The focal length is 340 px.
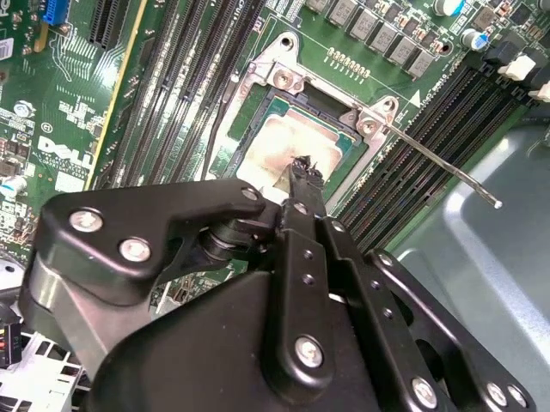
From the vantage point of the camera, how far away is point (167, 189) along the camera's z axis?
9.4 centimetres

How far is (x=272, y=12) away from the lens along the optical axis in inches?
5.40

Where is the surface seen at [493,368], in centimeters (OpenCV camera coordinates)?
(5.9, 4.4, 9.0)

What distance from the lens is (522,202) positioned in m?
0.155

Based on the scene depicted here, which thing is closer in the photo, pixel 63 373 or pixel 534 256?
pixel 534 256

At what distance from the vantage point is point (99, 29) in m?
0.131

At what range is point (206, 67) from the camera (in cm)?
14.7

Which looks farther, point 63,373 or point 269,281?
point 63,373

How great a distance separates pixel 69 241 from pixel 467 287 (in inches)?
6.50

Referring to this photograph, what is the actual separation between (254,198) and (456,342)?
0.073 m

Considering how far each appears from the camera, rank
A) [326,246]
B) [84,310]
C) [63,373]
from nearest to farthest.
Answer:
1. [84,310]
2. [326,246]
3. [63,373]

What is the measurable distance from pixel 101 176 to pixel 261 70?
0.088 metres

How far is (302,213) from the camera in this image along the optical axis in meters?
0.122

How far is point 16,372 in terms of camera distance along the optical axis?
221mm

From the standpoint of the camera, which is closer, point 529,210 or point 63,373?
point 529,210

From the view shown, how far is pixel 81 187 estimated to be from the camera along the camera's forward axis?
7.12 inches

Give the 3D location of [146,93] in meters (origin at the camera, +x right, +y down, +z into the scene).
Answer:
(-0.057, -0.050, 0.152)

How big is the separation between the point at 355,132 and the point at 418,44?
1.80 inches

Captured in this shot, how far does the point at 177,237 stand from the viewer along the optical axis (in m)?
0.094

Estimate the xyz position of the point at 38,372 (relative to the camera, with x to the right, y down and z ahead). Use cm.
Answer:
(-15.9, 11.3, 22.7)

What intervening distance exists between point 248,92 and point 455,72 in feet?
0.308

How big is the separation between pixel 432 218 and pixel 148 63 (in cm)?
16.8

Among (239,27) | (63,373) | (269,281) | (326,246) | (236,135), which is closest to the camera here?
(269,281)
